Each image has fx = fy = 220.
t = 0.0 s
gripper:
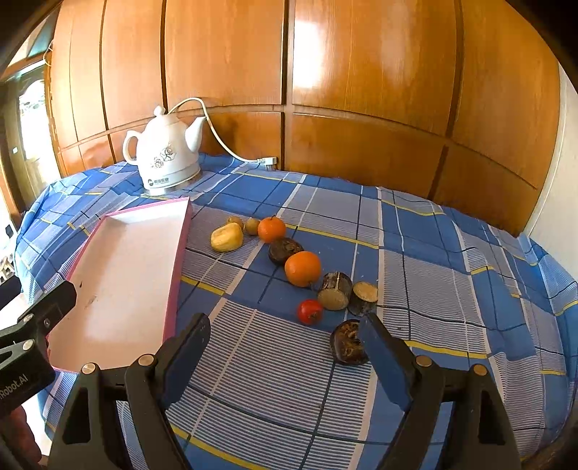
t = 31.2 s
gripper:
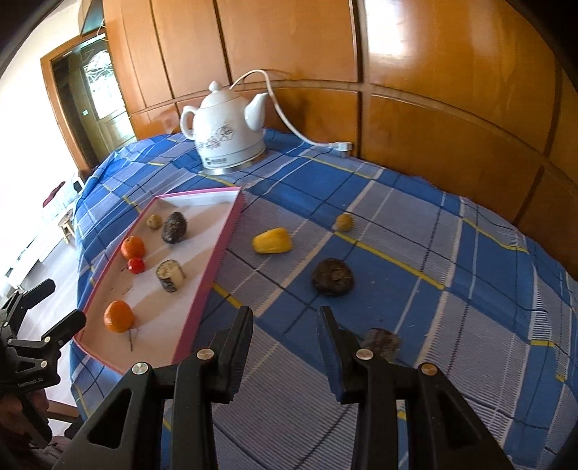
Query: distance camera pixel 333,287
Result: 223 millimeters
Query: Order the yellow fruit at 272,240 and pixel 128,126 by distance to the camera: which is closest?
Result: the yellow fruit at 272,240
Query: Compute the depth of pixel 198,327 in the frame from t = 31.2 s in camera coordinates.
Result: 217 millimeters
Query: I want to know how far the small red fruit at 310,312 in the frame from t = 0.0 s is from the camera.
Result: 211 millimeters
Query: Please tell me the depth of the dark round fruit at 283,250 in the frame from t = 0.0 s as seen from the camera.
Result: 275 millimeters
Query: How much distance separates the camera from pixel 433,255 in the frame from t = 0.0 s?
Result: 308 millimeters
